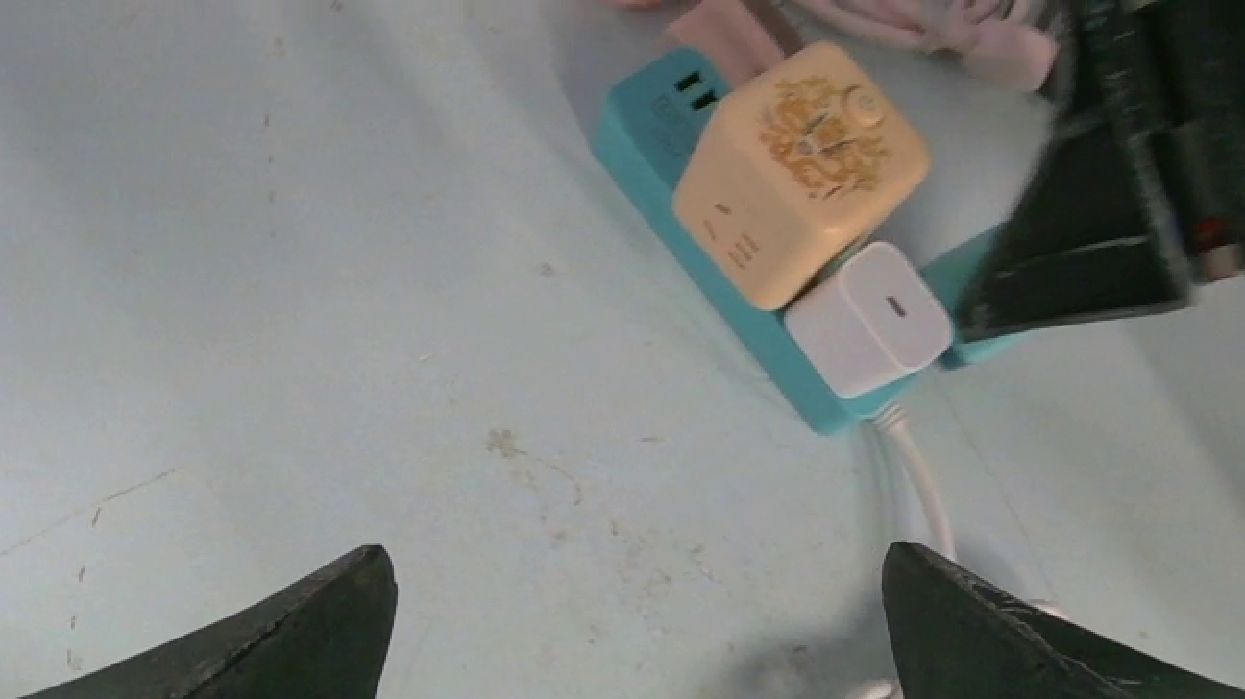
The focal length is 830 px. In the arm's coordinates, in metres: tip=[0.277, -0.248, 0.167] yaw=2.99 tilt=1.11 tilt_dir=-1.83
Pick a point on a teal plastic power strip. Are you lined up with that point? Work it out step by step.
Teal plastic power strip: at (659, 104)
Where the gripper would land if lowered vertically: (554, 601)
Gap right in the picture ≈ 0.034 m
Gap up in the picture ≈ 0.184 m
Picture right, in the arm's axes = (cos(yaw), sin(yaw)) = (cos(2.99), sin(2.99)) = (-0.989, 0.151)
Picture up, in the arm's axes = (-sin(yaw), cos(yaw)) = (-0.151, -0.989)
Move = gap right × picture right + gap up × picture up = 0.034 × (-0.989, 0.151) + 0.184 × (-0.151, -0.989) = (-0.061, -0.177) m
Goal = tip + move = (0.277, -0.248) + (-0.061, -0.177) = (0.216, -0.425) m
Length of the move = √((-0.061)² + (-0.177)²) = 0.187 m
Lined up (within 0.02 m)? 0.187 ≥ 0.02, so no
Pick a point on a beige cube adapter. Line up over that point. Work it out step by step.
Beige cube adapter: at (805, 164)
Where the gripper would land if lowered vertically: (554, 601)
Gap right in the picture ≈ 0.065 m
Gap up in the picture ≈ 0.126 m
Picture right, in the arm's axes = (cos(yaw), sin(yaw)) = (cos(2.99), sin(2.99)) = (-0.989, 0.151)
Picture up, in the arm's axes = (-sin(yaw), cos(yaw)) = (-0.151, -0.989)
Move = gap right × picture right + gap up × picture up = 0.065 × (-0.989, 0.151) + 0.126 × (-0.151, -0.989) = (-0.083, -0.115) m
Goal = tip + move = (0.277, -0.248) + (-0.083, -0.115) = (0.194, -0.363) m
Length of the move = √((-0.083)² + (-0.115)²) = 0.142 m
Lined up to begin with (within 0.02 m)? 0.142 ≥ 0.02, so no
